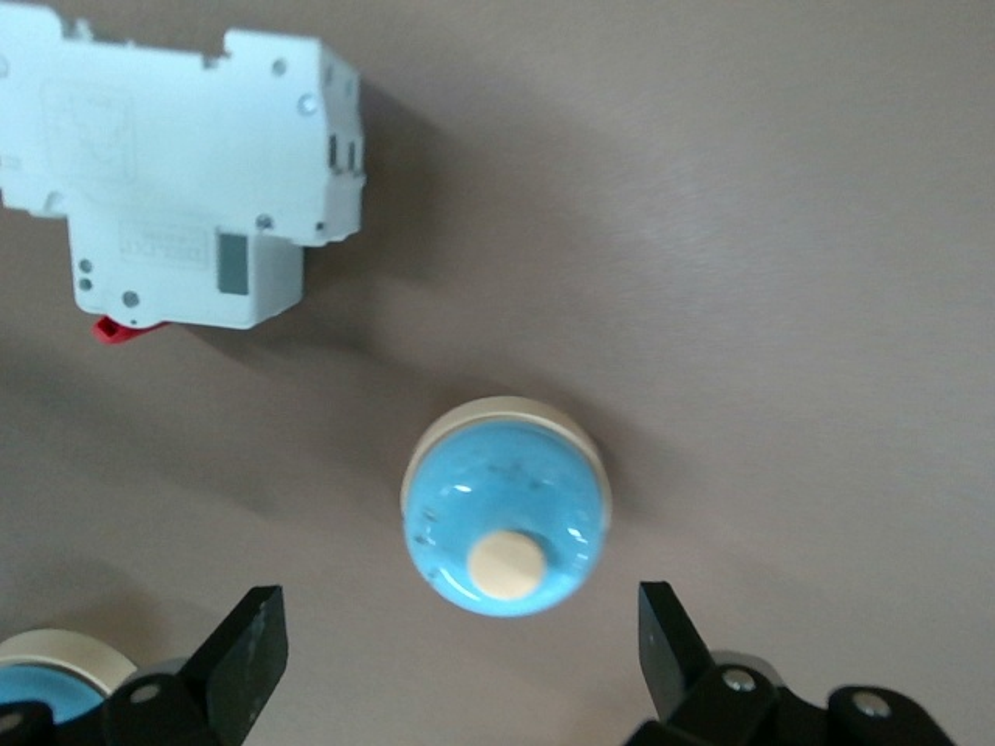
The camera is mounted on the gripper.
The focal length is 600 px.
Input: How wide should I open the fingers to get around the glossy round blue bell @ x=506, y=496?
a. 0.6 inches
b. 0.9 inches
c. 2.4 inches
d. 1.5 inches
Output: c
